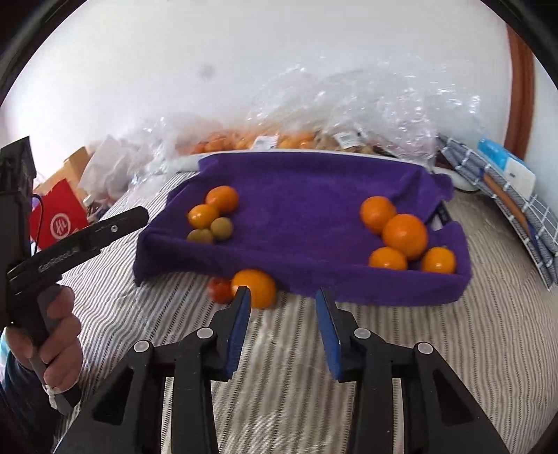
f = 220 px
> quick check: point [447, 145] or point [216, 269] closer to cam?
point [216, 269]
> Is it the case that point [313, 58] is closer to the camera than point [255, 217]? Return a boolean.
False
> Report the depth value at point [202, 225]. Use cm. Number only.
23.0
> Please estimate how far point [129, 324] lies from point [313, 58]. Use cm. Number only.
52.4
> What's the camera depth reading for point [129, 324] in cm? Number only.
16.3
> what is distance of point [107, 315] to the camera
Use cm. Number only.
17.0
